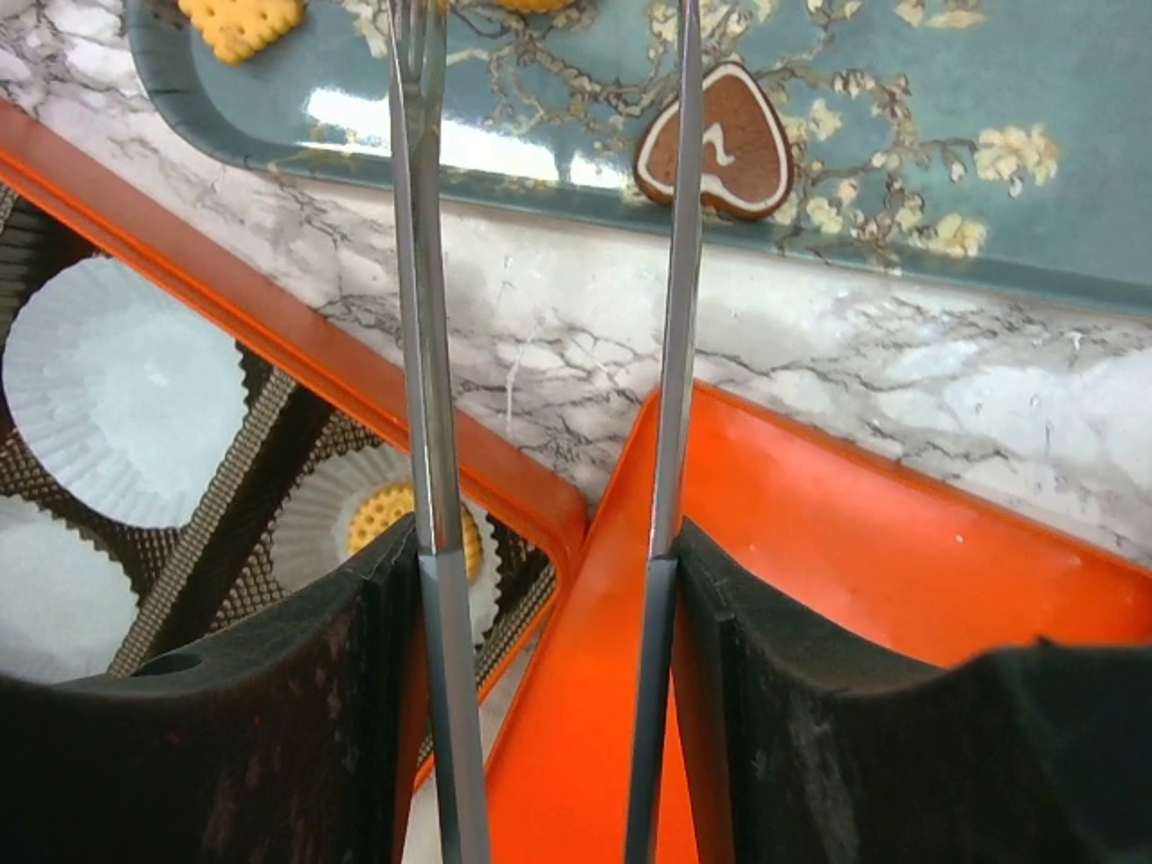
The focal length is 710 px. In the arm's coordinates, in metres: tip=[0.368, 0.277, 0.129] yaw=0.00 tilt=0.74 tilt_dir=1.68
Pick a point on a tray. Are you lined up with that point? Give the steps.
Tray: pixel (958, 126)
Spot straight below the gripper: (597, 451)
Error right in the picture: about 0.117 m
Error up in the picture: about 0.105 m
Picture right, in the arm's axes = (cos(yaw), sin(yaw)) = (cos(0.00), sin(0.00)) = (1.000, 0.000)
Picture up, in the arm's axes = (-sin(yaw), cos(yaw)) = (0.000, 1.000)
Move = error right * picture right + error up * picture up = 0.117 * (1.000, 0.000) + 0.105 * (0.000, 1.000) = (0.117, 0.105) m
New position = tip + move = (0.368, 0.277) + (0.117, 0.105) = (0.485, 0.382) m
Distance to move = sqrt(0.117^2 + 0.105^2) = 0.157 m
Lined up (within 0.02 m)? 0.157 >= 0.02, so no
